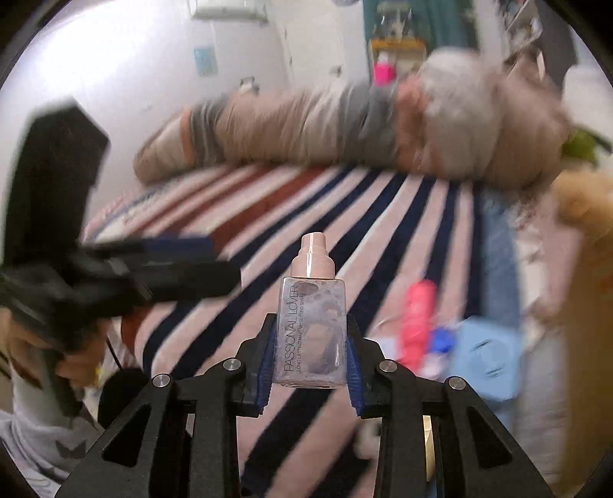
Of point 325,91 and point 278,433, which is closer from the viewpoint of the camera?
point 278,433

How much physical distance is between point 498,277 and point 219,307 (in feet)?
1.304

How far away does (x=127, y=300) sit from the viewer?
0.213 feet

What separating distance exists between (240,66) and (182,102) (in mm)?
921

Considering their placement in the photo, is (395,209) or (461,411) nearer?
(461,411)

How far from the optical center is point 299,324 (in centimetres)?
10.4

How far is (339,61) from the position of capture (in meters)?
2.210

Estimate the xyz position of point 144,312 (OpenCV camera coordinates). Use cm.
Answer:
(-25.1, 8.0, 29.9)

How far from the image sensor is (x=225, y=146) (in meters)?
0.702

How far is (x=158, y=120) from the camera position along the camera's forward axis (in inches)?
65.38

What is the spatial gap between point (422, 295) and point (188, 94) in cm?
270.9

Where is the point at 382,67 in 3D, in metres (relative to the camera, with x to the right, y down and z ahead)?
(0.802, -2.023, 1.749)

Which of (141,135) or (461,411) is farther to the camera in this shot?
(141,135)

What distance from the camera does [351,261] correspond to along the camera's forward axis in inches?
12.96

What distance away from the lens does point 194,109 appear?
2.143 ft

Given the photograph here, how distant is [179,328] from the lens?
273mm

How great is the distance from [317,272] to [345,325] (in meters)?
0.031
